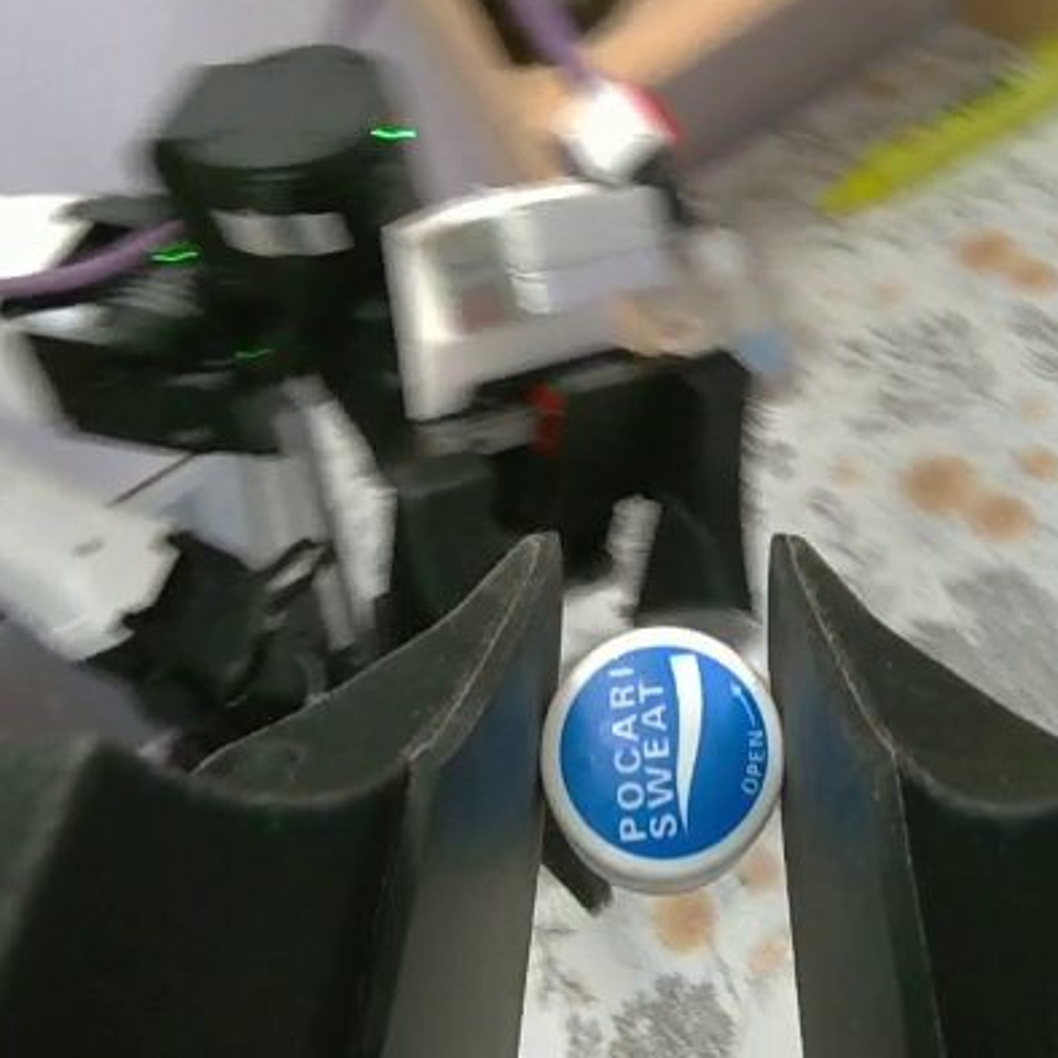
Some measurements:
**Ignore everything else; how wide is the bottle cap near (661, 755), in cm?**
3.0

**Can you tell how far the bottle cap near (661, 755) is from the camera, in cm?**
12.6

